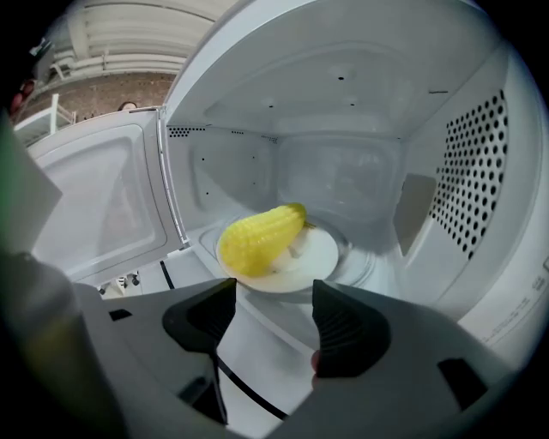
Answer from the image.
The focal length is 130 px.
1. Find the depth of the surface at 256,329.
About 11.9 centimeters.
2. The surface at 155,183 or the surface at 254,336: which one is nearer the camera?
The surface at 254,336.
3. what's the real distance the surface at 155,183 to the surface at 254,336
About 25.2 centimeters.
